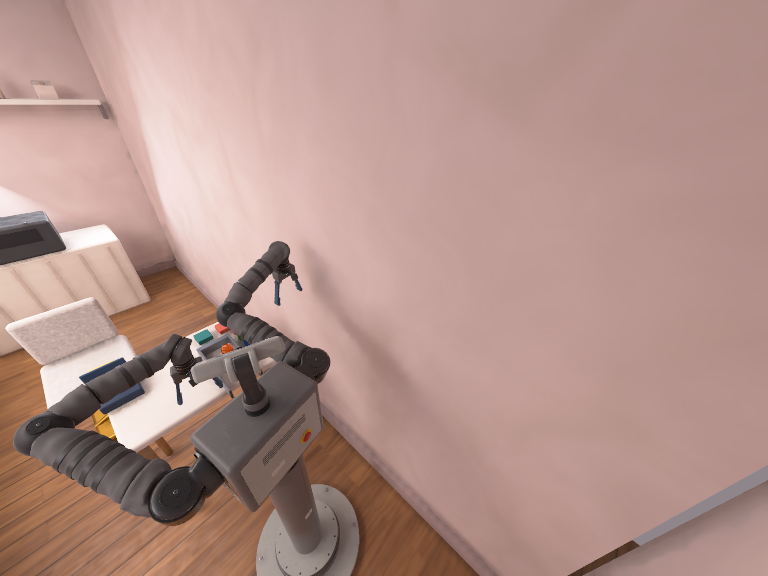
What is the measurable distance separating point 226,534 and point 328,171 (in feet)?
6.565

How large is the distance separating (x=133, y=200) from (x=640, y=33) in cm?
434.3

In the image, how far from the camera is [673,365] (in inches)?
22.69

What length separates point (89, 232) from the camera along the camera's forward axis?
2798 millimetres

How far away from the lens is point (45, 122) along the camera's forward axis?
8.411ft

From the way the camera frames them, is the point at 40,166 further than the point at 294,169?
Yes

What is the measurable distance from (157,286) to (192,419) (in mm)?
2102

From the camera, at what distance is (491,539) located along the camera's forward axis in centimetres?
133.0

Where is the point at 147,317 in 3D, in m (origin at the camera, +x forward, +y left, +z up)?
(2.970, 2.481, -0.309)

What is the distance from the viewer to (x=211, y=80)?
1.315 metres

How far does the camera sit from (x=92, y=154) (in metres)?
2.858

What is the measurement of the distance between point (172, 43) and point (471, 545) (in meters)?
2.995

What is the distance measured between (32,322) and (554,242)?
2.669 m

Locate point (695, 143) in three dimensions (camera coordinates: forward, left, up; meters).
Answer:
(0.440, -0.484, 0.224)

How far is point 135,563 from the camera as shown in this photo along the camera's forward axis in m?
1.471

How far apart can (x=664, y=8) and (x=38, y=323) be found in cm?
283.3

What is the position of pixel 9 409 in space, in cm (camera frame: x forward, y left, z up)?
(210.5, 278.4, -90.3)

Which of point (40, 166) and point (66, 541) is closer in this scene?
point (66, 541)

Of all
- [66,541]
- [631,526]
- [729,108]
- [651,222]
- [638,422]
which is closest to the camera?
[729,108]

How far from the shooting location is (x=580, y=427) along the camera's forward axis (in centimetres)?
77.6

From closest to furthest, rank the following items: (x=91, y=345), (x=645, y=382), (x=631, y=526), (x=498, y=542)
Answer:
(x=645, y=382)
(x=631, y=526)
(x=498, y=542)
(x=91, y=345)

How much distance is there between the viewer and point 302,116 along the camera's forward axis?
39.59 inches

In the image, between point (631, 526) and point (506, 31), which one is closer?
point (506, 31)
